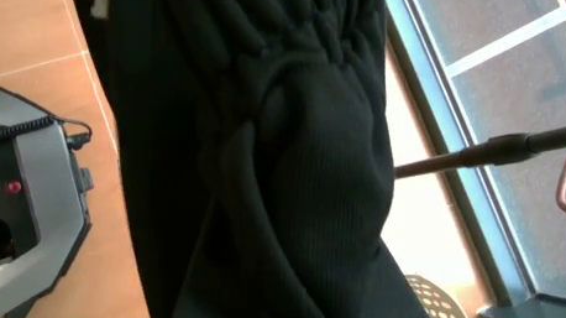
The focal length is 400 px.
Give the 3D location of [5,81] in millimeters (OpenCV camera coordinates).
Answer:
(-775, -218, 1035)

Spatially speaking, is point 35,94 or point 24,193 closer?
point 24,193

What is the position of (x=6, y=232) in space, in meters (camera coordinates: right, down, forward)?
(-0.617, 0.164, 0.830)

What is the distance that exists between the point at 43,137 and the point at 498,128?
1264 millimetres

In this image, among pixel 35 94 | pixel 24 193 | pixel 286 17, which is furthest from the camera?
pixel 35 94

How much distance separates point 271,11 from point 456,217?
4.472 ft

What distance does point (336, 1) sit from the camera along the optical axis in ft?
0.42

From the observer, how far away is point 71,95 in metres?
1.08

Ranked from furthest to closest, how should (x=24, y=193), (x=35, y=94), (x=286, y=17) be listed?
(x=35, y=94)
(x=24, y=193)
(x=286, y=17)

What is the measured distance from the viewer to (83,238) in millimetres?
872

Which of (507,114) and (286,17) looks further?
(507,114)

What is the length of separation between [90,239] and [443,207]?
107.8 cm

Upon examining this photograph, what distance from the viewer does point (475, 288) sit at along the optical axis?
1314 millimetres

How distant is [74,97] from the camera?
42.81 inches

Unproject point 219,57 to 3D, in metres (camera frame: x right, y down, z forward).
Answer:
(-0.019, -0.031, 0.119)

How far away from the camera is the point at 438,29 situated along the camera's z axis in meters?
1.33

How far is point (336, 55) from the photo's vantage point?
0.413 feet

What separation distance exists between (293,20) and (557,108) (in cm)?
117.4

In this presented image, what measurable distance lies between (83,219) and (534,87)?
117.8cm

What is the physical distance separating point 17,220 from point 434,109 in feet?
3.97

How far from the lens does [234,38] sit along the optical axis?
11.8 centimetres

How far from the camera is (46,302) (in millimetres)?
990

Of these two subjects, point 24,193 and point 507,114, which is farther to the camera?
point 507,114
